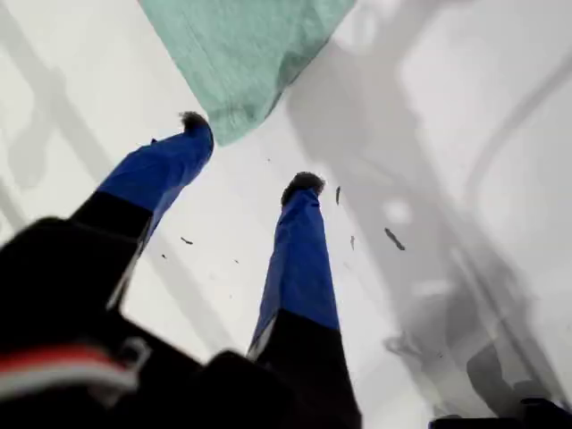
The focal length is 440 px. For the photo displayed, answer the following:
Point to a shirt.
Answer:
(241,46)

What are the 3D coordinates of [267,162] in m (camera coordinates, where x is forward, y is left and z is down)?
(0.271, 0.010, -0.033)

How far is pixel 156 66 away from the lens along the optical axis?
0.939 feet

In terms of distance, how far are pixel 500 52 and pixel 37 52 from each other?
32.0cm

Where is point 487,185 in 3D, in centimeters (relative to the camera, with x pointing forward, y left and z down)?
(21.2, -9.8, -1.4)

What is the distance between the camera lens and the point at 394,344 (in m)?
0.28

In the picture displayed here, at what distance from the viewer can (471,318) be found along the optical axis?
0.24 meters

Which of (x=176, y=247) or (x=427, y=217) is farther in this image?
(x=176, y=247)

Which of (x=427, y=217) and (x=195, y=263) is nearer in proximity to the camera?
(x=427, y=217)

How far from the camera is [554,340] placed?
227mm

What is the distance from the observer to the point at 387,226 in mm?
247

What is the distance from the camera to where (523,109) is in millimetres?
193

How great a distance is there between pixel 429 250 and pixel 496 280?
0.04 meters

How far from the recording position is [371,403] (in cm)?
30.7

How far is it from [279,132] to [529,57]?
0.428 feet

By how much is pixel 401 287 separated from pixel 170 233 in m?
0.18

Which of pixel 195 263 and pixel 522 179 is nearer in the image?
pixel 522 179

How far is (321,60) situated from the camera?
0.23 metres
